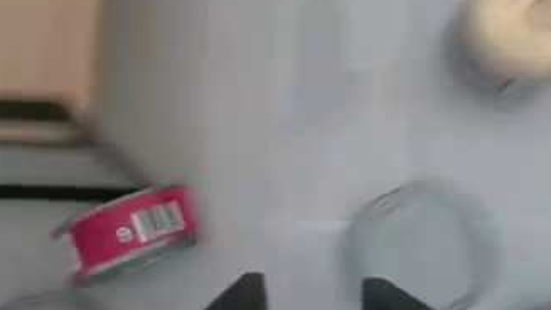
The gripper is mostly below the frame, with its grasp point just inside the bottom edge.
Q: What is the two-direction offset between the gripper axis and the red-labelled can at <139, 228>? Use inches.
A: Move the gripper 3.1 in to the left and 2.3 in down.
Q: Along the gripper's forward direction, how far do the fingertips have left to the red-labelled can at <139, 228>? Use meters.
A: The red-labelled can at <139, 228>: 0.170 m.
